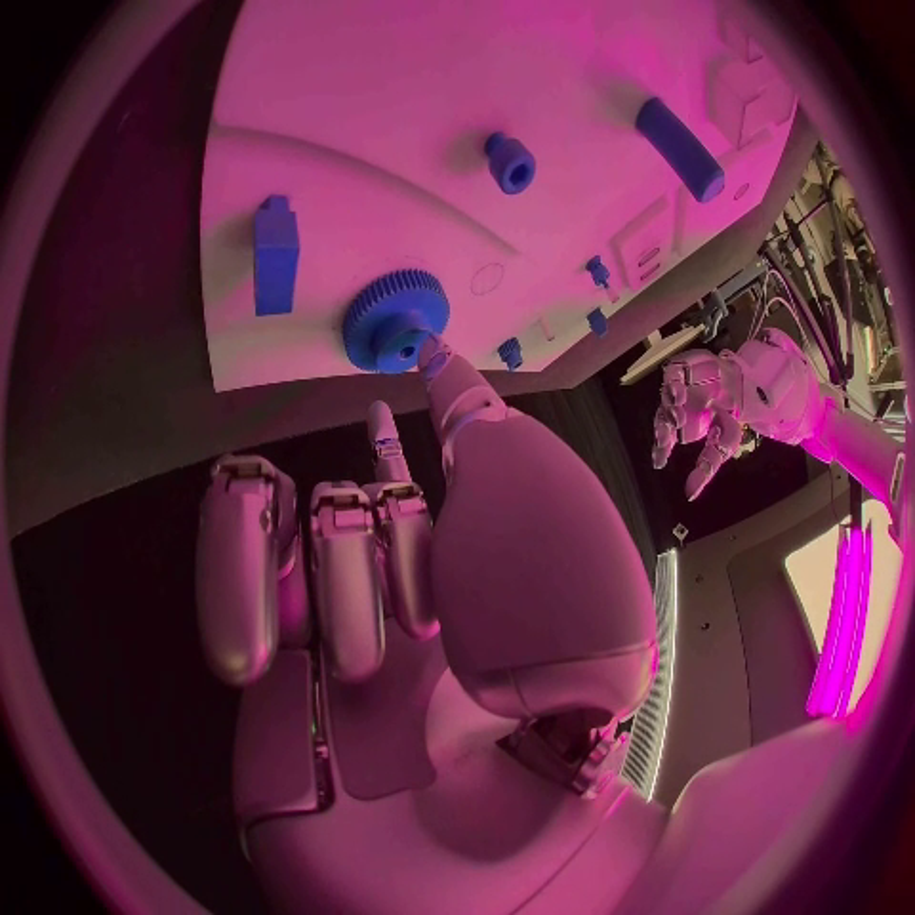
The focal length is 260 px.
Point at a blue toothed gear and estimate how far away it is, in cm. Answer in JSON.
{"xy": [386, 325], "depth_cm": 11.2}
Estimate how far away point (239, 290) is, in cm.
6.9
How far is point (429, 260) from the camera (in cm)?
10.8
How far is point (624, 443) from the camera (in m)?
2.08
